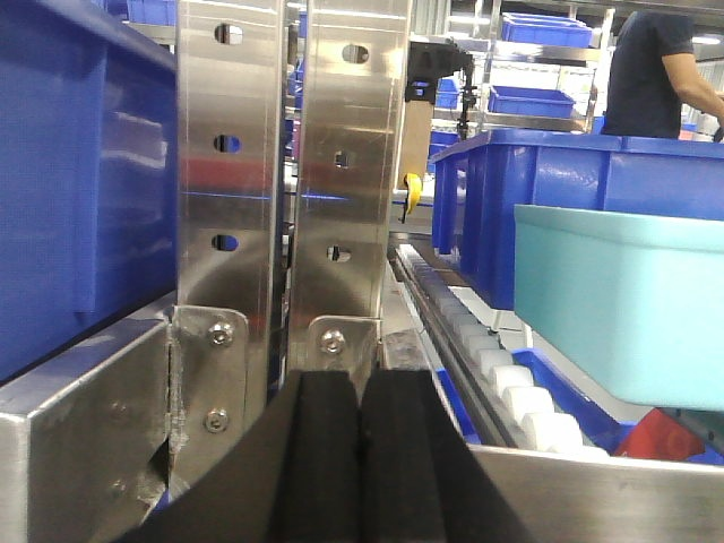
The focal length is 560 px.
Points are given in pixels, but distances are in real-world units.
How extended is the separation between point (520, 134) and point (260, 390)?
1.189 feet

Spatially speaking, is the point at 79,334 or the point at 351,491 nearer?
the point at 351,491

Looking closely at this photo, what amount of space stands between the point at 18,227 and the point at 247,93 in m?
0.11

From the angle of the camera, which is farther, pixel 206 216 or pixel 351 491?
pixel 206 216

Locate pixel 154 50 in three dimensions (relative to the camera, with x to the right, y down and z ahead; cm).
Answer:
(-10.0, -10.1, 29.0)

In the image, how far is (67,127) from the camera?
25.9 centimetres

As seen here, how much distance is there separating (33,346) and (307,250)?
0.13m

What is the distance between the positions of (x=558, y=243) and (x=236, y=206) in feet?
0.84

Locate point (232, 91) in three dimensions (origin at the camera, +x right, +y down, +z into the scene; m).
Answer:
(-0.053, -0.071, 0.257)

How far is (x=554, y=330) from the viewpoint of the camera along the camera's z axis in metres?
0.42

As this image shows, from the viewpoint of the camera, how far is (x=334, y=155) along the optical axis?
0.27 meters

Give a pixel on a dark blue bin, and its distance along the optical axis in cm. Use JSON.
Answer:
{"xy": [68, 170], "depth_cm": 26.5}

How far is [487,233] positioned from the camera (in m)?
0.58

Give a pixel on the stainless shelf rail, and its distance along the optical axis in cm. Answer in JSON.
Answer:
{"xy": [611, 498], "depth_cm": 22.0}

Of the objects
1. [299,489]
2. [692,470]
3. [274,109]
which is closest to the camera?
[299,489]

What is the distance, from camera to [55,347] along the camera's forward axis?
0.879 ft

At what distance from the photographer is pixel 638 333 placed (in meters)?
0.31

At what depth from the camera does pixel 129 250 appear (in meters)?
0.32

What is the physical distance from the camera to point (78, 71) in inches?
10.14
